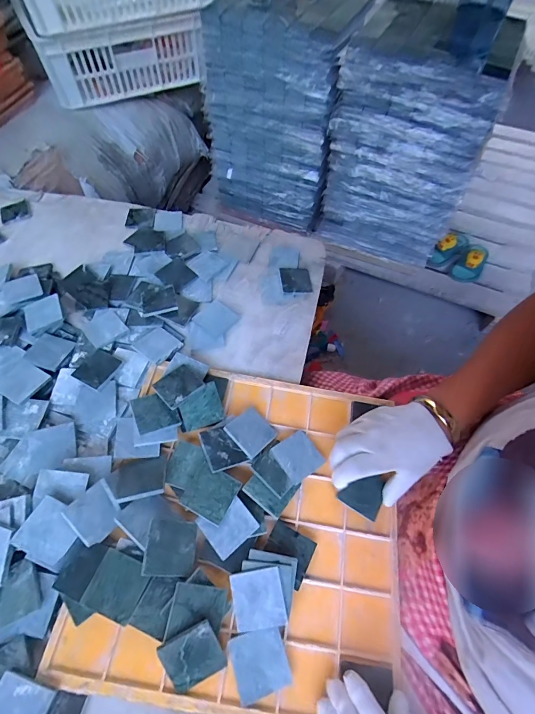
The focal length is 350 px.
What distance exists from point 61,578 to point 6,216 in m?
0.604

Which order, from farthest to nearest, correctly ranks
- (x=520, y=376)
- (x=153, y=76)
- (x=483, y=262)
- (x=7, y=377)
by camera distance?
(x=483, y=262), (x=153, y=76), (x=7, y=377), (x=520, y=376)

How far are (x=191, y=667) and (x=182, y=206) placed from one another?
4.034 ft

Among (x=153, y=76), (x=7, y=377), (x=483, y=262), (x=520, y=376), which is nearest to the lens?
(x=520, y=376)

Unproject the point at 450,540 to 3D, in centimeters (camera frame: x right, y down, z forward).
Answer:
(15.9, 15.9, 30.9)

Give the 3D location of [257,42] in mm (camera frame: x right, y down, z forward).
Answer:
(-24, -730, 825)

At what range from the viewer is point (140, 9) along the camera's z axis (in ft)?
2.571

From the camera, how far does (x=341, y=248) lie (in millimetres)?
1246

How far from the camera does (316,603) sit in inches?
14.27

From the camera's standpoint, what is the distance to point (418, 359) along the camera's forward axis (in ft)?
3.620

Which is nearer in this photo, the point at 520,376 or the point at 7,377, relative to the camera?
the point at 520,376

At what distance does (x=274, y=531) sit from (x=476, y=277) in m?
1.121

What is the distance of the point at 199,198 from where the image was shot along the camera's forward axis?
1.338 metres

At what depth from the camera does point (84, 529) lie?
35.7 centimetres

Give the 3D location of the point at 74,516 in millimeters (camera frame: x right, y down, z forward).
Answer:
(-193, 159, 354)

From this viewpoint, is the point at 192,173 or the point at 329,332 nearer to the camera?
the point at 329,332

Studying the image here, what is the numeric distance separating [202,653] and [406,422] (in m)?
0.292

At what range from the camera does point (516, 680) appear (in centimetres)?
25.1

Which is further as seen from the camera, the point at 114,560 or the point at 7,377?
the point at 7,377

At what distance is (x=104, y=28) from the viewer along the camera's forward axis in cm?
78.1

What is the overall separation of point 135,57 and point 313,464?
3.420 feet

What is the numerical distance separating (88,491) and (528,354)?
1.597 feet

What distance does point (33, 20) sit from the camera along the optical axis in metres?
0.725
